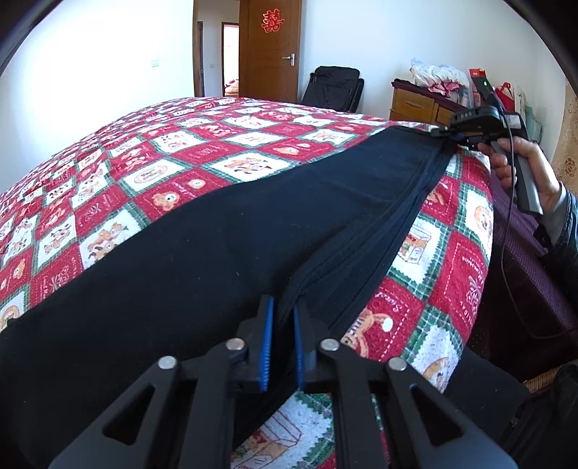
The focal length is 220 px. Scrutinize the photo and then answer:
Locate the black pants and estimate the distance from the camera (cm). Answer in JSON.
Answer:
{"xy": [224, 231], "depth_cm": 15.7}

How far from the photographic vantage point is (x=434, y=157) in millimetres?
234

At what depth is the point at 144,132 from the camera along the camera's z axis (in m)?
0.428

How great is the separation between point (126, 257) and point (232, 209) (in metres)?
0.092

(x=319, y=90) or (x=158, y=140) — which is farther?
(x=319, y=90)

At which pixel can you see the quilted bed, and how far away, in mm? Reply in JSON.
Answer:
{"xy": [119, 188], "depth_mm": 241}

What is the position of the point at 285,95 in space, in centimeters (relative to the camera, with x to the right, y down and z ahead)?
(3.3, -174.7, 212.9)

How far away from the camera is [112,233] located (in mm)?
173

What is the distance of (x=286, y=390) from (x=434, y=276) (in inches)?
5.49

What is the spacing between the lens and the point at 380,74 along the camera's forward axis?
1.432m

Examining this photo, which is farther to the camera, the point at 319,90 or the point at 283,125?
the point at 319,90

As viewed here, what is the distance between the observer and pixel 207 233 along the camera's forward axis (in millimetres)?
154

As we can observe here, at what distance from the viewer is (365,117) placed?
538mm

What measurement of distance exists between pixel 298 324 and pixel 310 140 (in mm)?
340

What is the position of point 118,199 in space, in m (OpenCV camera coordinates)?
(-0.206, -0.058, 0.217)

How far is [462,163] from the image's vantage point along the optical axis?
22.7cm

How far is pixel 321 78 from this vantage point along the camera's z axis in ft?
5.785

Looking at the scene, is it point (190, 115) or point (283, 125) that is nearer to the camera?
point (283, 125)

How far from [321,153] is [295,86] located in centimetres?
234.2
